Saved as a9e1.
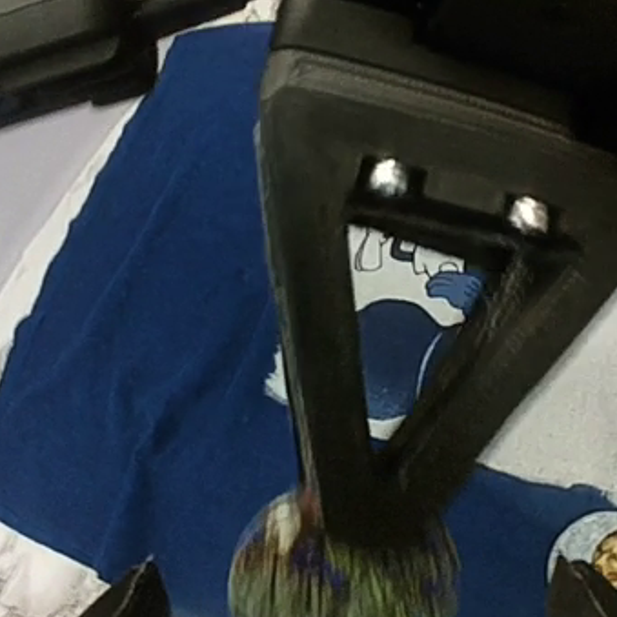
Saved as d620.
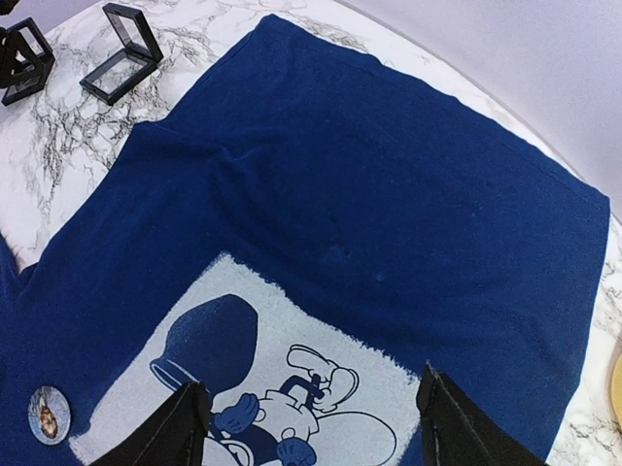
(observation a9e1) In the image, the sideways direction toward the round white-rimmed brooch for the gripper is right.
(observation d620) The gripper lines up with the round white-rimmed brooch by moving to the left.
